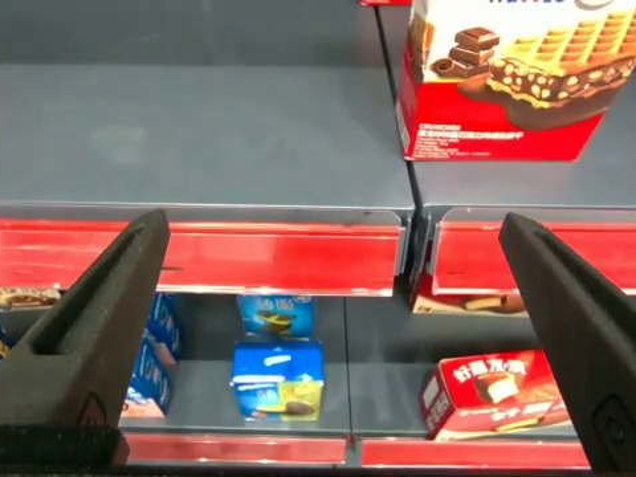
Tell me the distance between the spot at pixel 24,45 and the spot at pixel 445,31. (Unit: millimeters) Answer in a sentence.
Taking depth into account, the spot at pixel 24,45 and the spot at pixel 445,31 are 305 millimeters apart.
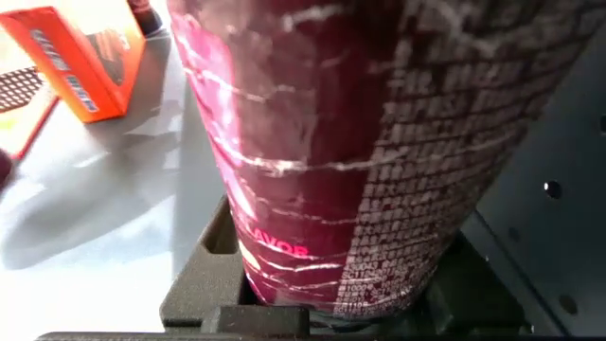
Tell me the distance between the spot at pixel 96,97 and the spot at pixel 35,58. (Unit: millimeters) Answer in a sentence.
Taking depth into account, the spot at pixel 96,97 and the spot at pixel 35,58 are 49 millimeters apart.
